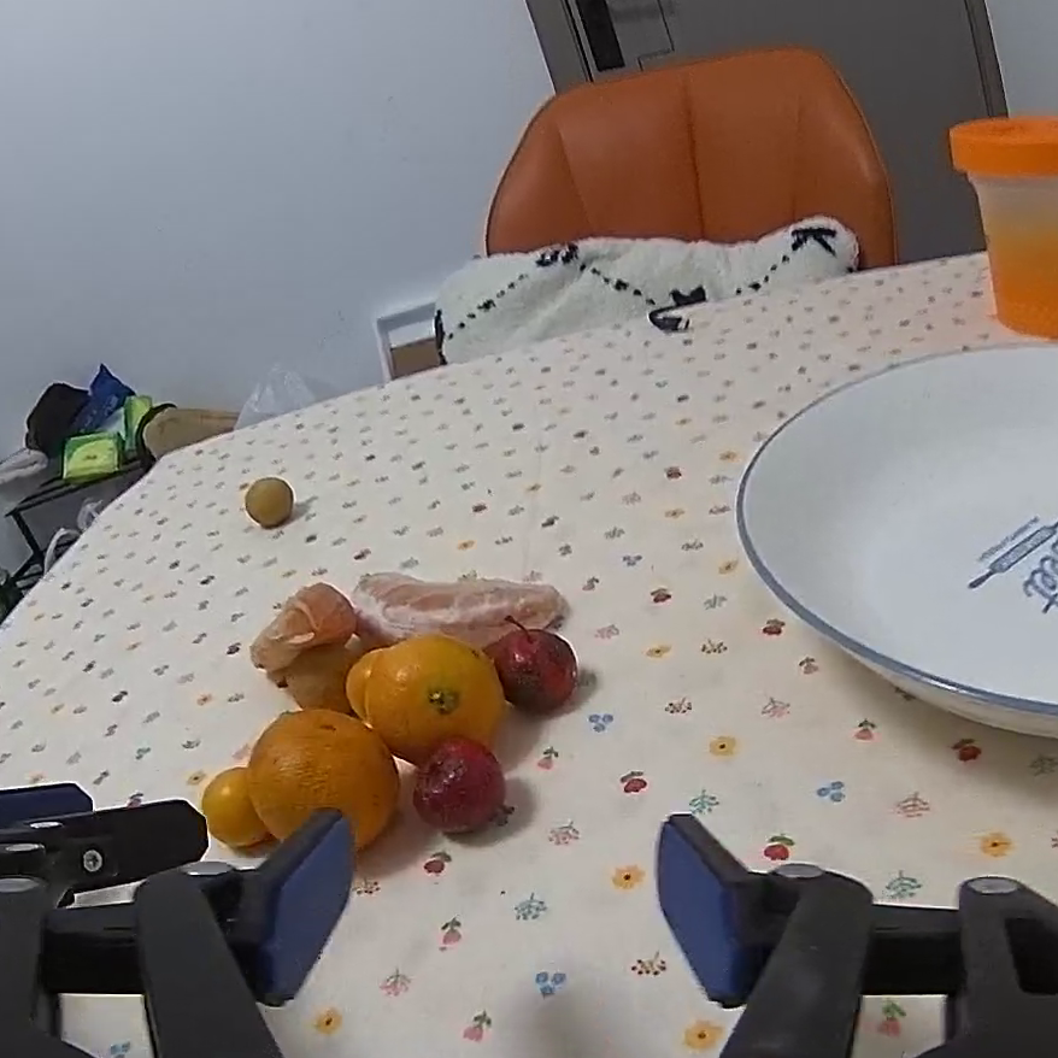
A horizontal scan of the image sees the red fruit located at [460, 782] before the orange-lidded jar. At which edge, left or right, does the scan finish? right
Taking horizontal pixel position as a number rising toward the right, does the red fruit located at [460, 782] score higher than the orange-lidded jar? no
